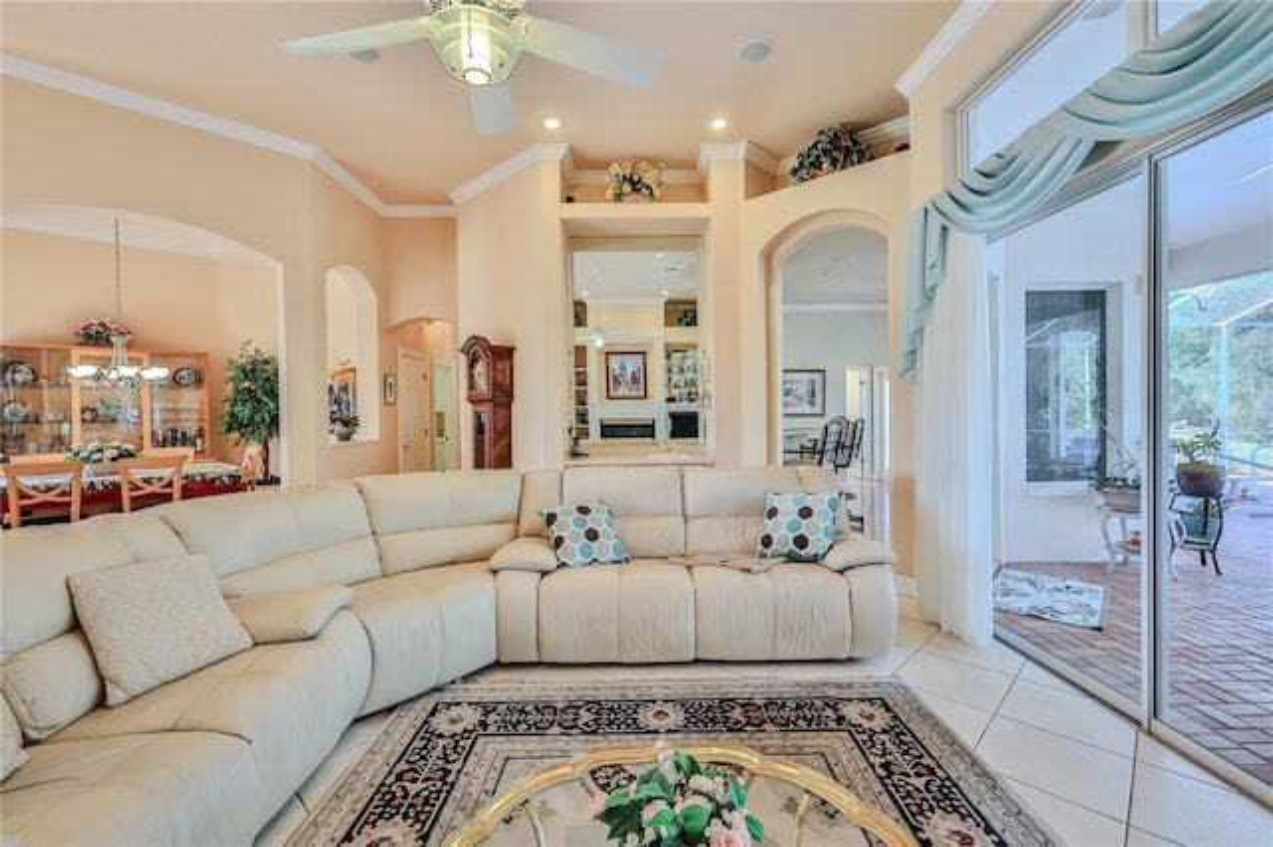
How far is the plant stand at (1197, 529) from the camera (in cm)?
238.2
